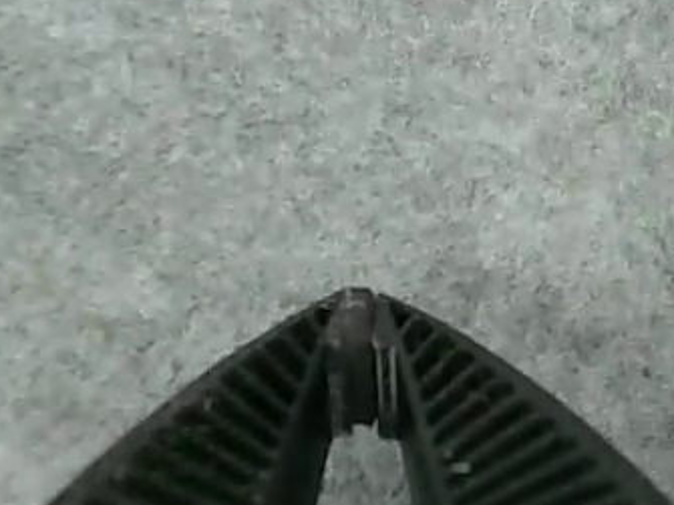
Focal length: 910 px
Looking at this photo, what's the depth of the spot at pixel column 351, row 59? Use a full sentence. -> From the lens, the spot at pixel column 351, row 59 is about 6.2 in away.
Estimate how far from the lens the spot at pixel column 97, row 41 is. Use a full sentence. -> The range from the camera to the spot at pixel column 97, row 41 is 6.0 in.
The spot at pixel column 550, row 337 is how far from the camera? Use a full sentence. -> The depth of the spot at pixel column 550, row 337 is 6.2 in.
